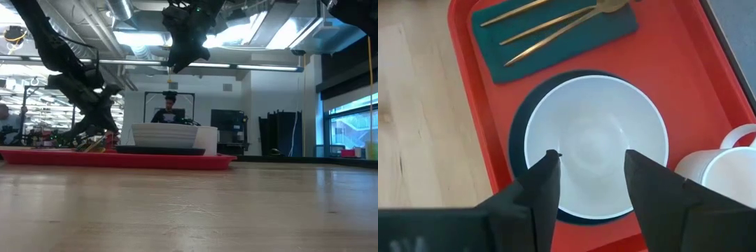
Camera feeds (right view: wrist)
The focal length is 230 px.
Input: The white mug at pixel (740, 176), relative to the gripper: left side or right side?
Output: From what I can see, right.
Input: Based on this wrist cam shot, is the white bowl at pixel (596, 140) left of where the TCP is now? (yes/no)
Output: no
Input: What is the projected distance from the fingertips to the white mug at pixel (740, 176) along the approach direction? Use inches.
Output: It's 3.5 inches.
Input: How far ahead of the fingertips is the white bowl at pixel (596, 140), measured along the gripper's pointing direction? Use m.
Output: Estimated 0.174 metres.
